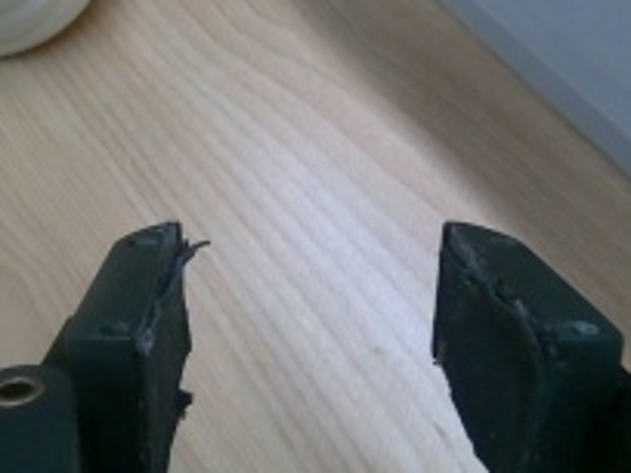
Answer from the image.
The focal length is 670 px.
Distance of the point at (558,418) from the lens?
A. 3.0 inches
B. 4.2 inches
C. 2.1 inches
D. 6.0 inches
A. 3.0 inches
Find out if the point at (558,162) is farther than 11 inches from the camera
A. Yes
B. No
B. No
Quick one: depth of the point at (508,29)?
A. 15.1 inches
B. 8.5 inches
B. 8.5 inches
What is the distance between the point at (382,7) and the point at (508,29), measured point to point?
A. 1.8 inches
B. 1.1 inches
A. 1.8 inches
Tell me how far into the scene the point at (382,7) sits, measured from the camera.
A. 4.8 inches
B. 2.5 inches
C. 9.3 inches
C. 9.3 inches
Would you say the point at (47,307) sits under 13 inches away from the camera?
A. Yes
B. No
A. Yes
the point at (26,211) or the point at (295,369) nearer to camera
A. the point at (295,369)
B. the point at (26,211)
A. the point at (295,369)
